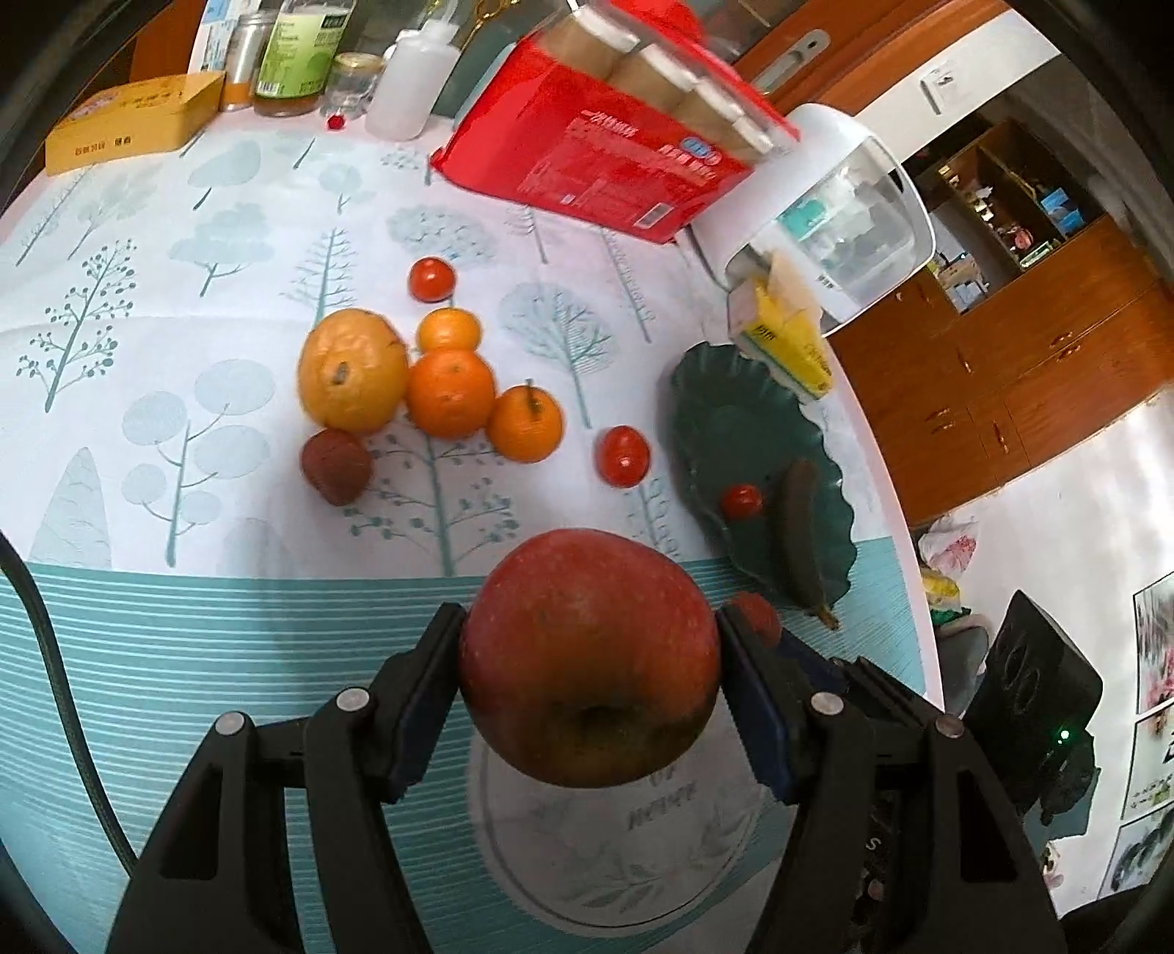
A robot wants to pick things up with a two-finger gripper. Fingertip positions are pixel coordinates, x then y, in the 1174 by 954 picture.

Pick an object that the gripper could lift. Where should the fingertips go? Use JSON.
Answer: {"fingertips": [[420, 255], [434, 329]]}

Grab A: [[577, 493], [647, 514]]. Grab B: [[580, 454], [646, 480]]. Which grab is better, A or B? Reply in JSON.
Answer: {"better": "B", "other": "misses"}

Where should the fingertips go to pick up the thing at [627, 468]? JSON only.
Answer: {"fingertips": [[586, 426], [642, 502]]}

